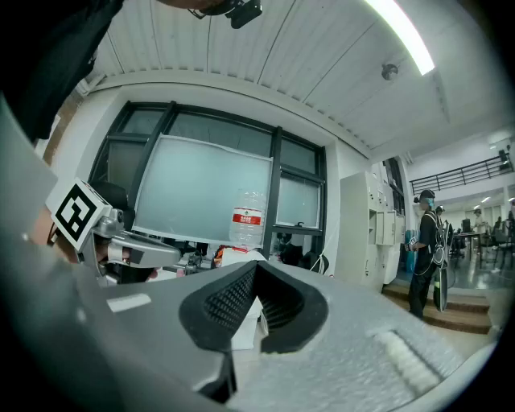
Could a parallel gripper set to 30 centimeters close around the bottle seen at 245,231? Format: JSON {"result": true}
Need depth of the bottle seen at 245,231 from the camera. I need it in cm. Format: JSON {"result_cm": 77.3}
